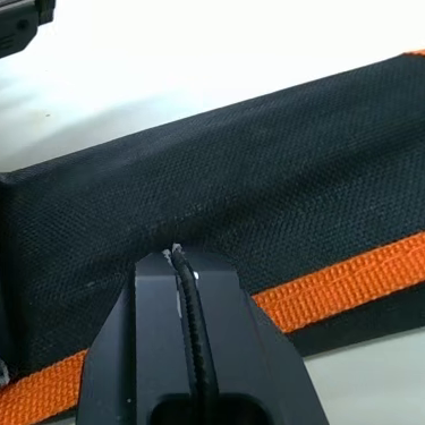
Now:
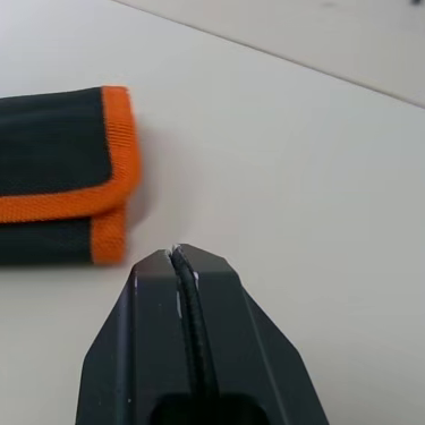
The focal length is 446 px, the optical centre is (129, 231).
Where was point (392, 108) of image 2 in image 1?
out of view
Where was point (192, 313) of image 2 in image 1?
on the gripper
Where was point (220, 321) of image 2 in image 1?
on the gripper
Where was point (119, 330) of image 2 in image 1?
on the gripper
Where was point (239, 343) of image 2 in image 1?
on the gripper
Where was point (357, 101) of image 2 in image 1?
out of view
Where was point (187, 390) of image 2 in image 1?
on the gripper
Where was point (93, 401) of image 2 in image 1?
on the gripper
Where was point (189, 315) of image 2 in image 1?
on the gripper
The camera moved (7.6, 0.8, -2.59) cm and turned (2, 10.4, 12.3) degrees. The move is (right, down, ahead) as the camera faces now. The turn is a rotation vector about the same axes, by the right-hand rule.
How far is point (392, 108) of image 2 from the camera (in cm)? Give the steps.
Match in image 1: out of view, so can't triangulate
Estimated depth ~ 17.6 cm
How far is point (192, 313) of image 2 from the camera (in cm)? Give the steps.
Match in image 1: it moves with the camera, so can't triangulate
Estimated depth ~ 6.9 cm
